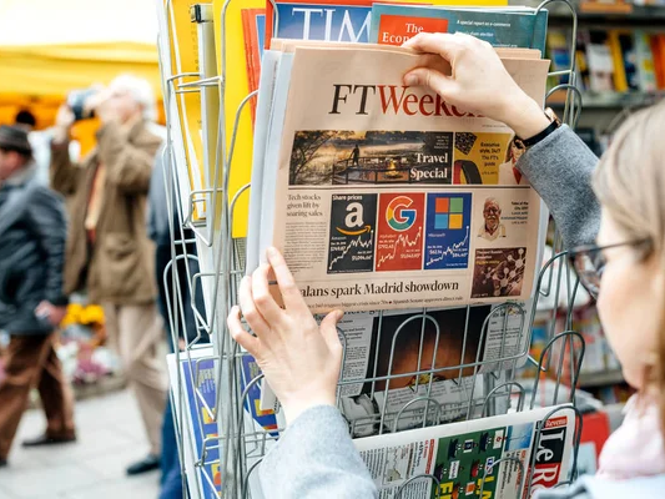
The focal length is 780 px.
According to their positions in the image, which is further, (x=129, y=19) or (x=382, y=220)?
(x=129, y=19)

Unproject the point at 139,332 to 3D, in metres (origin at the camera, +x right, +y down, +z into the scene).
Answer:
(-0.88, 0.38, 3.58)

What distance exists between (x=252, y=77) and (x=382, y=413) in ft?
1.62

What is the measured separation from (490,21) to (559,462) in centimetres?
65

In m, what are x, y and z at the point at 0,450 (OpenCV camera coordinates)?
(-1.58, 0.96, 3.72)

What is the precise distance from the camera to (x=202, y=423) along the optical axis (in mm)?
1070

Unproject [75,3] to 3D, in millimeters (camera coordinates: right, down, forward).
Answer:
(-1446, -1386, 4403)

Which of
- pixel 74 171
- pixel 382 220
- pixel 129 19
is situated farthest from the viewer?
pixel 74 171

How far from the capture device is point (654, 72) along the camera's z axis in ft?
10.4

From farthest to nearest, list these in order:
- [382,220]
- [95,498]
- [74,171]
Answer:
[74,171], [95,498], [382,220]

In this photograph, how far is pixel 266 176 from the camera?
91cm

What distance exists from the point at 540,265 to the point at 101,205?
9.40ft

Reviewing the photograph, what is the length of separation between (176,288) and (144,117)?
276 cm

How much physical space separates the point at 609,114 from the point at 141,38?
2530 millimetres

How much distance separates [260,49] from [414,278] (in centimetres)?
35

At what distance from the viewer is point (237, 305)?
1005 mm

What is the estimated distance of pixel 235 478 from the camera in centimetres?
102

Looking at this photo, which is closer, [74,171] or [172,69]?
[172,69]

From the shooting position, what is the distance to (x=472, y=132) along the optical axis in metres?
1.02

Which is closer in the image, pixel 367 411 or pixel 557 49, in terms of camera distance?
pixel 367 411

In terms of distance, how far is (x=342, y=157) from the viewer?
935mm

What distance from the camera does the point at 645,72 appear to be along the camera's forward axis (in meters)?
3.14

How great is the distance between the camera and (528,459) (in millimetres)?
1147
